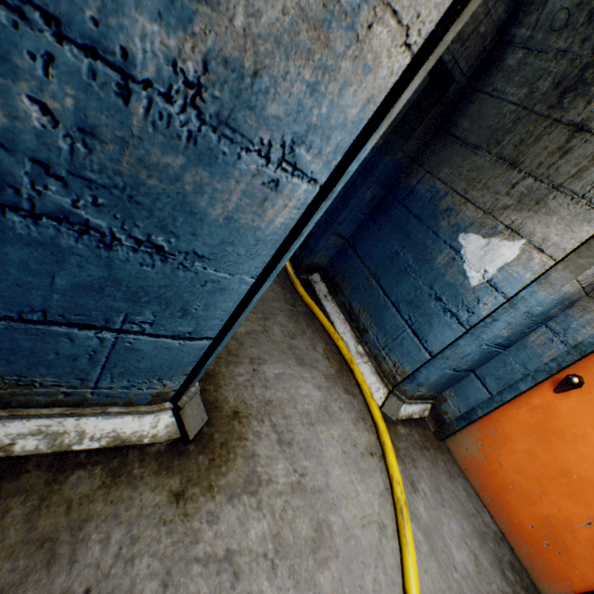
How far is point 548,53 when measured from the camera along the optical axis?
6.61 ft

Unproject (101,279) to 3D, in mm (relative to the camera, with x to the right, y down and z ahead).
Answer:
(-493, -43, 750)

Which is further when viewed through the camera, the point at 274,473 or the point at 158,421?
the point at 274,473

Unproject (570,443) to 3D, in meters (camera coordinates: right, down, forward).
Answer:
(1.90, 1.02, 2.07)

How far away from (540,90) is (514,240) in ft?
3.50

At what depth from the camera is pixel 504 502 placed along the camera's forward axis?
227cm

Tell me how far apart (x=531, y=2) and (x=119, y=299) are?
126 inches

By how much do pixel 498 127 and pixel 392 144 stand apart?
79 centimetres

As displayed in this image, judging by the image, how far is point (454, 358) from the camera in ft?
7.29

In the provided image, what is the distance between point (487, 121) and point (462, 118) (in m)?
0.23

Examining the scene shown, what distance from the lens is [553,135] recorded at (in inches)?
77.5

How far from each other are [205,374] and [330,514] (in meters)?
1.00

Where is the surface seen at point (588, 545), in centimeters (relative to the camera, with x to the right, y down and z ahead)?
(188, 160, 191)

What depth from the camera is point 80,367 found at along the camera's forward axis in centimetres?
94

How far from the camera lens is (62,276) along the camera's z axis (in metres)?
0.71

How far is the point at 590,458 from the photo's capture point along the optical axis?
1.98 metres

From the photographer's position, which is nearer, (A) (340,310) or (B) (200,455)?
(B) (200,455)

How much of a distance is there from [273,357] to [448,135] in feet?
7.84

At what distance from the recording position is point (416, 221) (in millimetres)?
2631

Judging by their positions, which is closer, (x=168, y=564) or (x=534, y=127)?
(x=168, y=564)

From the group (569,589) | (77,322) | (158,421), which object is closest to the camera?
(77,322)

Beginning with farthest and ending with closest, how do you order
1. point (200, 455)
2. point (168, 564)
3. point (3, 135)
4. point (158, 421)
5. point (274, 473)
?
1. point (274, 473)
2. point (200, 455)
3. point (158, 421)
4. point (168, 564)
5. point (3, 135)

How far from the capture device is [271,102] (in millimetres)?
597
